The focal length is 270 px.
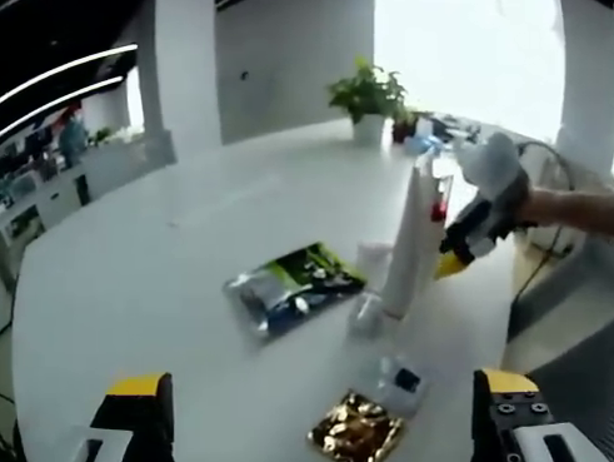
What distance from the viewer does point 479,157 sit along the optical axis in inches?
9.41

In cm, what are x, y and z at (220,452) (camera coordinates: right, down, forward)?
(-7.4, 17.9, 15.3)

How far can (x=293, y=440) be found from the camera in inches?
6.55

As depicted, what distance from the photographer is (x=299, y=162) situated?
810 mm

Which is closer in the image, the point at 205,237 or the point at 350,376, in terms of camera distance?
the point at 350,376

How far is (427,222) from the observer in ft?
0.65

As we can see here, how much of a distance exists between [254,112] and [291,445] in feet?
10.60

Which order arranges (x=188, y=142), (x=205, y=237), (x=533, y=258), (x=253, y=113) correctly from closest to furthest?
1. (x=205, y=237)
2. (x=533, y=258)
3. (x=188, y=142)
4. (x=253, y=113)

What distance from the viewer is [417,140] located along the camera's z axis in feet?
2.95

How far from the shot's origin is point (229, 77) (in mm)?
2695

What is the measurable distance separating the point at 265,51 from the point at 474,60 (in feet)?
6.87

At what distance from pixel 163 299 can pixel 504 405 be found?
0.37 meters

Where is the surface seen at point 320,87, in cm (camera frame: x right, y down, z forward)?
(13.1, -149.4, 245.9)

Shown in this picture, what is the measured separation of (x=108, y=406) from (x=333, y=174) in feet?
2.25

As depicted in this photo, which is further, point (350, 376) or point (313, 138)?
point (313, 138)

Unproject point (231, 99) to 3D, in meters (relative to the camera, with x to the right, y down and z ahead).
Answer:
(-0.903, -1.612, 2.858)

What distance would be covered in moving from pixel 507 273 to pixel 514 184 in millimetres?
175

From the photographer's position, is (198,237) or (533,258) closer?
(198,237)

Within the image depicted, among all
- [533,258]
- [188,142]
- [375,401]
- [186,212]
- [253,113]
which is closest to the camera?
[375,401]

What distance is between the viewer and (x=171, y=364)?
0.755ft

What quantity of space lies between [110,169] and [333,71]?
2.22 m

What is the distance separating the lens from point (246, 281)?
1.125ft

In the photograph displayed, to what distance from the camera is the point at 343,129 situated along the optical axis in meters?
1.34
